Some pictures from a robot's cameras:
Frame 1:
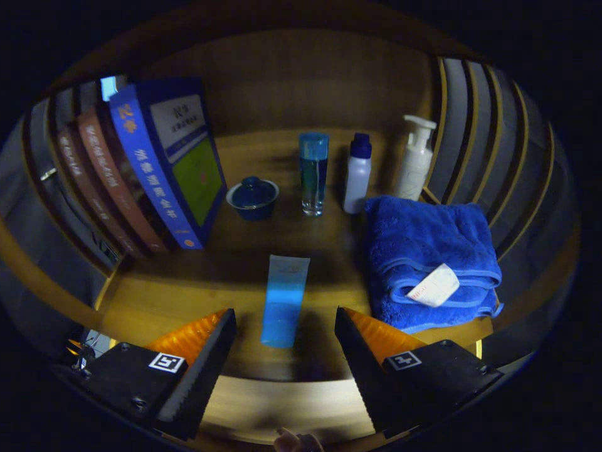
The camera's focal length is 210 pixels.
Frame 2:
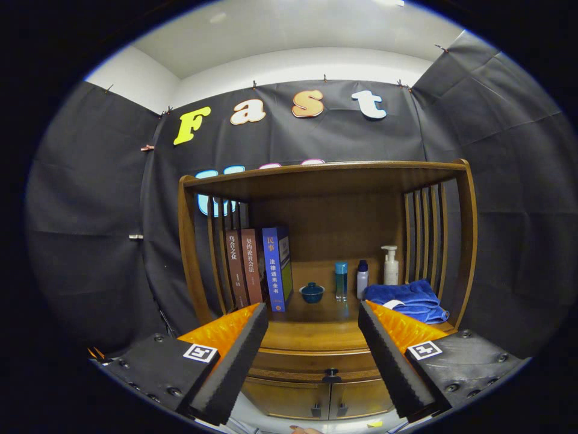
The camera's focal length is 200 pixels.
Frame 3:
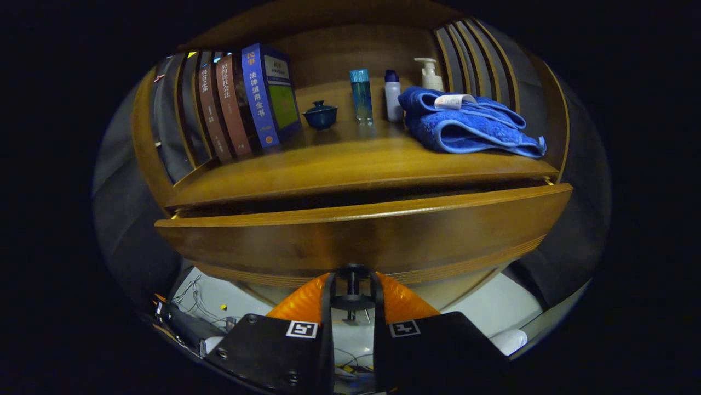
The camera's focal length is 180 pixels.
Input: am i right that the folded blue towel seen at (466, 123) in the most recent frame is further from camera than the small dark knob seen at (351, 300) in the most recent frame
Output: Yes
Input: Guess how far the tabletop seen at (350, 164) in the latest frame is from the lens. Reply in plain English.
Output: Close to 150 mm.
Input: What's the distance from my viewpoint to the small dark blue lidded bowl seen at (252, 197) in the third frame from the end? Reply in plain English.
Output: 309 mm from the camera.
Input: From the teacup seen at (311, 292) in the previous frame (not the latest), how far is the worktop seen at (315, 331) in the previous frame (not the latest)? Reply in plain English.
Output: About 169 mm apart.
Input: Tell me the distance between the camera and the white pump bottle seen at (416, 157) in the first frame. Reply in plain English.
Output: The camera is 242 mm from the white pump bottle seen at (416, 157) in the first frame.
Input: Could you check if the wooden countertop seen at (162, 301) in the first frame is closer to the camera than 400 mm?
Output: Yes
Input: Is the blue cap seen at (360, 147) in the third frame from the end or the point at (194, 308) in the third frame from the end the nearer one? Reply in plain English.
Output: The point at (194, 308) in the third frame from the end is closer to the camera.
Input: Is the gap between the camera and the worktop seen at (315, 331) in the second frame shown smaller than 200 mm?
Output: No
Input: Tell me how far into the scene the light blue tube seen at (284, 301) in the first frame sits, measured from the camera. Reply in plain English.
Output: I'd estimate 218 mm.
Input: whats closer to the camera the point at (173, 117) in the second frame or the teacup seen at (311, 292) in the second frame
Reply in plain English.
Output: It looks like the teacup seen at (311, 292) in the second frame is nearer.
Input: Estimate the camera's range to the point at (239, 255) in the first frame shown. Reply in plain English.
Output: Roughly 280 mm from the viewpoint.
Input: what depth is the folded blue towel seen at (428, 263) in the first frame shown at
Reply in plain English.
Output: That's 169 mm.
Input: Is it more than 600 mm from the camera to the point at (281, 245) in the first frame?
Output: No
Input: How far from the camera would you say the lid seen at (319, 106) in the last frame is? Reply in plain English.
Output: Maybe 302 mm.
